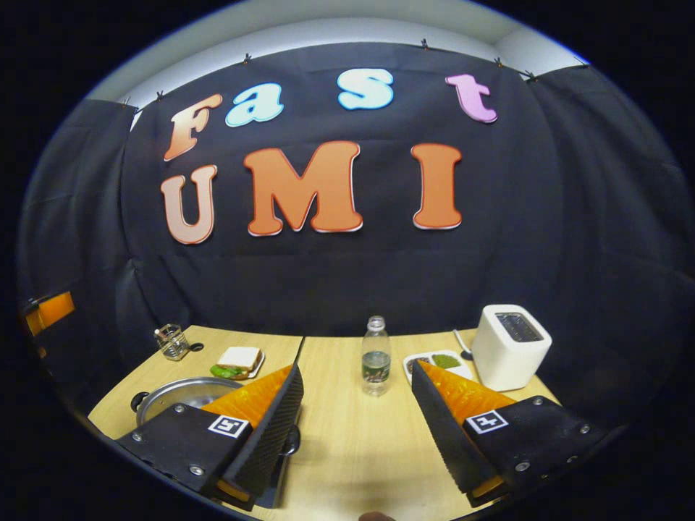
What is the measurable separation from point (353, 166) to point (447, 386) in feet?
2.173

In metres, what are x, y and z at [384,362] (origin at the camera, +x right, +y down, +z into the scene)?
(0.070, 0.221, 0.398)

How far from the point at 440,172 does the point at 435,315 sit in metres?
0.549

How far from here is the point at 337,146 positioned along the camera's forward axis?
616 mm

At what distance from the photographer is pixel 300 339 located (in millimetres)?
700

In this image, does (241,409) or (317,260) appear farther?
(317,260)

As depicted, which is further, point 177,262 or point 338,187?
point 177,262

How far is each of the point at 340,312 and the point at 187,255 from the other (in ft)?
2.055

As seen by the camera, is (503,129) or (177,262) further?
(177,262)

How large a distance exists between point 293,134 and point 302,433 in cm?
88.0

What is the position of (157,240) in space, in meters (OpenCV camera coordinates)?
(-0.800, -0.102, 0.726)

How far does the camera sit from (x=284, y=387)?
0.345 feet

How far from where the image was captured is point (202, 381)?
1.066 feet

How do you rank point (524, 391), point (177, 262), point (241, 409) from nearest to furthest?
point (241, 409)
point (524, 391)
point (177, 262)

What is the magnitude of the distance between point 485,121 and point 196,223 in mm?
1116

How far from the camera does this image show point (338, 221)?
0.674 meters

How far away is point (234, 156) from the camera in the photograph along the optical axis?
25.00 inches

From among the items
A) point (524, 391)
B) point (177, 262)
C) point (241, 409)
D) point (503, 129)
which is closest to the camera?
point (241, 409)

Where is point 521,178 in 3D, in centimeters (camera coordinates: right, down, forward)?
(62.9, -34.7, 61.5)

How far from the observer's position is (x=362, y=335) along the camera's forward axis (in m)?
0.779

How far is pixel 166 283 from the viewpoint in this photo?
78.3cm

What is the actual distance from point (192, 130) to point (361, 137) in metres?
0.673

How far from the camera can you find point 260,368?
53.5cm
